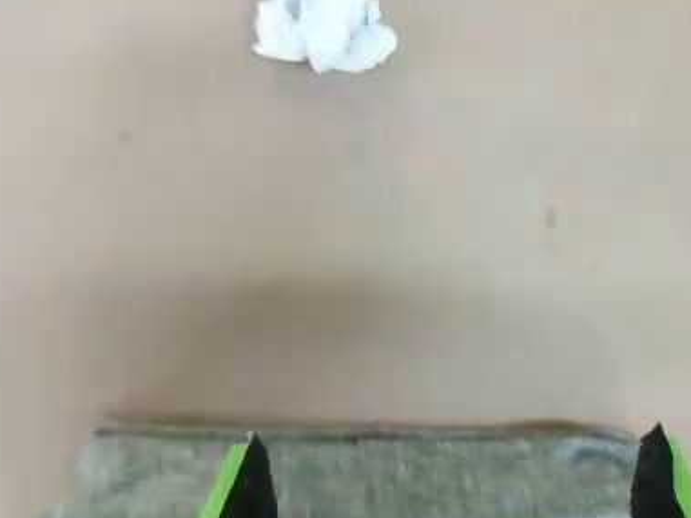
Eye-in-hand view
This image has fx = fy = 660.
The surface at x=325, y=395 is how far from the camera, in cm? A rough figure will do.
29 centimeters.

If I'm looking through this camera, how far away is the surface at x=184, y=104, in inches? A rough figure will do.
11 inches.

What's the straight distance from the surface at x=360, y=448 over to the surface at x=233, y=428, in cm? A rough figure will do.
6 centimeters.

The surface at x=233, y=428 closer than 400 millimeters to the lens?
Yep.

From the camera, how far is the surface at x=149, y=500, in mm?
224 millimeters.

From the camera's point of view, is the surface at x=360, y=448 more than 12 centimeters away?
Yep.

